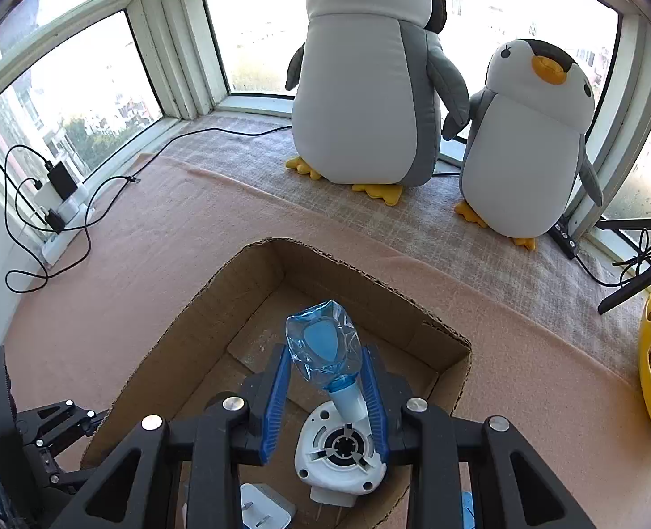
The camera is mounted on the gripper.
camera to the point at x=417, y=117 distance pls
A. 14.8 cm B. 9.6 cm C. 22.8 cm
C. 22.8 cm
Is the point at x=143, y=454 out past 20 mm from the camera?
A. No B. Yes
B. Yes
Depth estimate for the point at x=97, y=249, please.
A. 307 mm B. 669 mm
A. 307 mm
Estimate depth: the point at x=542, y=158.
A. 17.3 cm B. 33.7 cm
A. 17.3 cm
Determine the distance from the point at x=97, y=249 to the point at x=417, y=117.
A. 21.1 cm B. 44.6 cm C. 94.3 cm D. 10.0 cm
B. 44.6 cm
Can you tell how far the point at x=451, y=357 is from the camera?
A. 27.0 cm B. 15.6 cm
B. 15.6 cm
